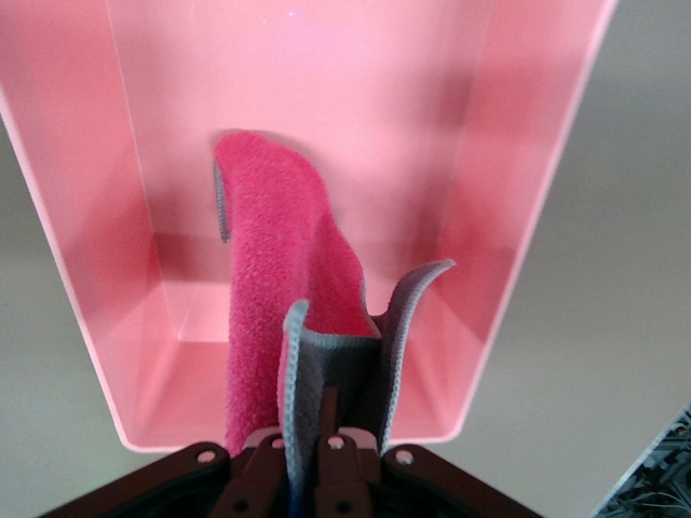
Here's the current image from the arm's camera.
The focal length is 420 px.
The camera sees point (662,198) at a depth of 33 cm.
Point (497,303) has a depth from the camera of 24 cm.
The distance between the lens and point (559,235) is 34 cm.
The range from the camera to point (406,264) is 34 cm.
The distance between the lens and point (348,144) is 28 cm.
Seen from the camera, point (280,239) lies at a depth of 21 cm.
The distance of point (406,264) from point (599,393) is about 30 cm.
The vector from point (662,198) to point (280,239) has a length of 31 cm.
